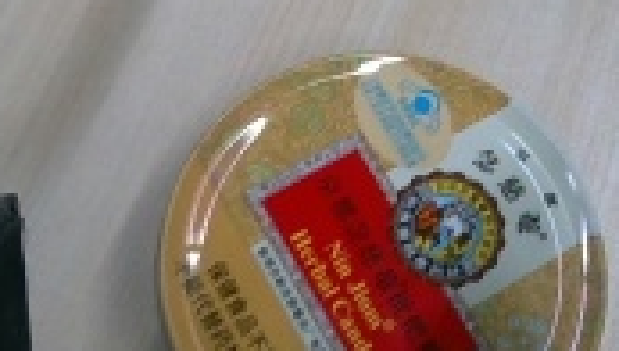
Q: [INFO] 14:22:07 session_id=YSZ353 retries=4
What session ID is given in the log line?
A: YSZ353
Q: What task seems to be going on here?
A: Possibly approaching a round tin to grasp it
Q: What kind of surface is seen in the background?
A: A pale, wood-grain surface
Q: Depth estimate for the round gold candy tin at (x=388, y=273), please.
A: From the viewpoint of this photo, the round gold candy tin at (x=388, y=273) is 0.122 meters away.
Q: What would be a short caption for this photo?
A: Nin Jiom herbal candy tin
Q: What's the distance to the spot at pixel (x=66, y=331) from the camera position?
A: The depth of the spot at pixel (x=66, y=331) is 0.137 meters.
